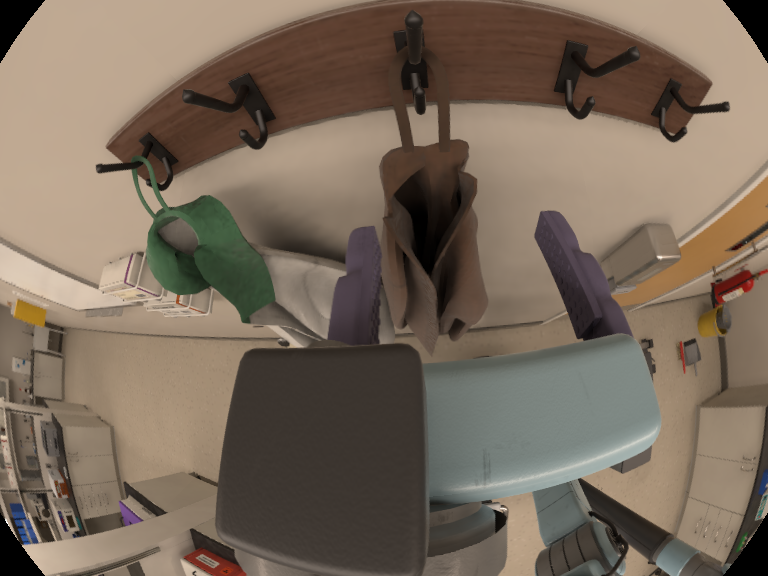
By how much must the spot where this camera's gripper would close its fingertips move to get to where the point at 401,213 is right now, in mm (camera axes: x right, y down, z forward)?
(16, -40, 101)

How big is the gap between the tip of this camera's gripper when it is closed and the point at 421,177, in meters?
0.119

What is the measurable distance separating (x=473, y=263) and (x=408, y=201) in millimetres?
106

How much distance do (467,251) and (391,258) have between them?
86mm

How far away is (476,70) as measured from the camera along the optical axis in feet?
0.523

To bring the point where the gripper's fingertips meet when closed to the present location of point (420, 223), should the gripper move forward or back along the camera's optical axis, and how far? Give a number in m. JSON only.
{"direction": "forward", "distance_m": 0.262}

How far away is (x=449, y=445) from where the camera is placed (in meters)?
0.045

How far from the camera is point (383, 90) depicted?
0.185 meters

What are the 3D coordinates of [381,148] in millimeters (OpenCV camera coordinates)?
(-3, -158, 276)

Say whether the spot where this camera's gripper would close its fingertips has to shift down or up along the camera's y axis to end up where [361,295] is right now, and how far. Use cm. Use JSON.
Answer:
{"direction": "down", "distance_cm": 2.4}

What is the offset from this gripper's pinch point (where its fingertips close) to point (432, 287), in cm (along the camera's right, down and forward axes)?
(5.6, 2.1, 17.8)

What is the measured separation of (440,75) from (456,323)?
0.661m

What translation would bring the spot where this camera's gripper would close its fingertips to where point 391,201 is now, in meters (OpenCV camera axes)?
(0.008, -0.045, 0.082)

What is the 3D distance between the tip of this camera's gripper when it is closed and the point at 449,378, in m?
0.077

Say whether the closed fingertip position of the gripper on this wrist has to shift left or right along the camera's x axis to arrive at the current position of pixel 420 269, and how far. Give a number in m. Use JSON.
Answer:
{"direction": "right", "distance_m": 0.036}

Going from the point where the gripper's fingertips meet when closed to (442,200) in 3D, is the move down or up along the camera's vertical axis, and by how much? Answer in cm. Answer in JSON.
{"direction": "up", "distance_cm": 6.2}

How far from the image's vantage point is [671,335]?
1292 millimetres

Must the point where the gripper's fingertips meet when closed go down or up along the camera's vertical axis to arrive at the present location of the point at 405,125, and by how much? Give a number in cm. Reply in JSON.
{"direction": "up", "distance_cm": 8.9}

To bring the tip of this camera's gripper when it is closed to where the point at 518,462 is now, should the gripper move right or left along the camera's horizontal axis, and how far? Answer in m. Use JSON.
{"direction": "right", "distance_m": 0.028}

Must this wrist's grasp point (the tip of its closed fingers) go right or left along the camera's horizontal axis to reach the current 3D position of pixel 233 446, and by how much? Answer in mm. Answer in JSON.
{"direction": "left", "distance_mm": 21}
